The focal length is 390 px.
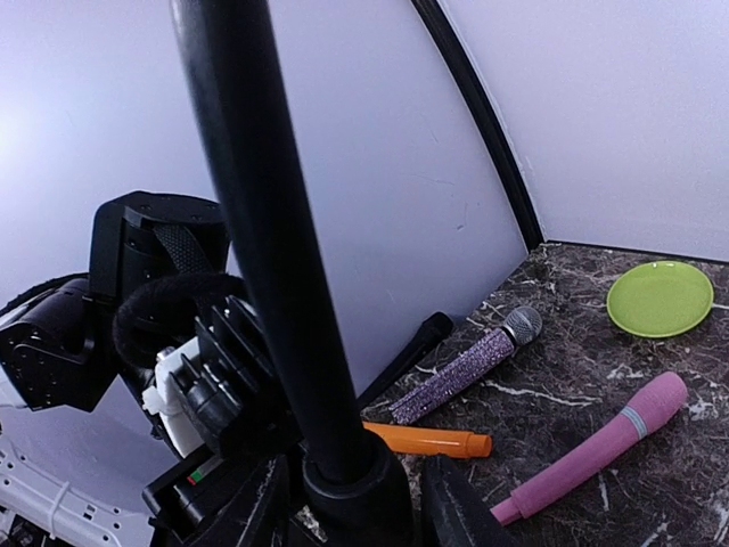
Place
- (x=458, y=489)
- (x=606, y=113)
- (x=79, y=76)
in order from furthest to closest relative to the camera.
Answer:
1. (x=606, y=113)
2. (x=79, y=76)
3. (x=458, y=489)

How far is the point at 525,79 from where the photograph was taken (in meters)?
0.54

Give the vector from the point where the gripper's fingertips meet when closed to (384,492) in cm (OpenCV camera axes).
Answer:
(0.6, -0.6, -2.0)

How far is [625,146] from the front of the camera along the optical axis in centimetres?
45.8

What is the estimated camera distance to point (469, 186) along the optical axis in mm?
666

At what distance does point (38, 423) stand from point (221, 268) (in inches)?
20.10

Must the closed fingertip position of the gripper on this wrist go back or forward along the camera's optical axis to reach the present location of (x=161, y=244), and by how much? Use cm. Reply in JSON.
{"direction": "forward", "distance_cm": 6.4}

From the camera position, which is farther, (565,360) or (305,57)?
(305,57)

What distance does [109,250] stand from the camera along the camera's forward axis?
0.538 ft

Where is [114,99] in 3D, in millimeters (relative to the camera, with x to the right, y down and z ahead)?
(-311, -227, 407)

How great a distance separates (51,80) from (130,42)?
4.66 inches

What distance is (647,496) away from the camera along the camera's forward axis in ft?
0.78

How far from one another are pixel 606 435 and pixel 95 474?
2.215ft

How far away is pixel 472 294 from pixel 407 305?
143mm

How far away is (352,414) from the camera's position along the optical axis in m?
0.06

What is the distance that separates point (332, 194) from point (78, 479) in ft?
1.97

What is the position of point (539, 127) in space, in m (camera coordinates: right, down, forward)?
(0.313, -0.248, 0.576)

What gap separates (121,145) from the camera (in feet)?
1.38

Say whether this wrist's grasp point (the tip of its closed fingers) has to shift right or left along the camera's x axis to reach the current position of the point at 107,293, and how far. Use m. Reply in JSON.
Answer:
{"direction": "left", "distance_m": 0.126}

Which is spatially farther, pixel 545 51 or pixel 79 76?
pixel 545 51

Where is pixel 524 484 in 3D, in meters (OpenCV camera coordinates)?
(0.159, 0.195, 0.303)

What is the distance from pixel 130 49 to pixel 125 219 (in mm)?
413

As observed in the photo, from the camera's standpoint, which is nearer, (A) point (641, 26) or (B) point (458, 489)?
(B) point (458, 489)

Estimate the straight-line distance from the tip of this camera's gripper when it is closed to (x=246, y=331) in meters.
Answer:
0.05

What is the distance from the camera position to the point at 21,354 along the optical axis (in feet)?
0.51

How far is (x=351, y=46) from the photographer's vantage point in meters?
0.54

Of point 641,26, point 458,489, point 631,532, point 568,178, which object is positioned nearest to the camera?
point 458,489
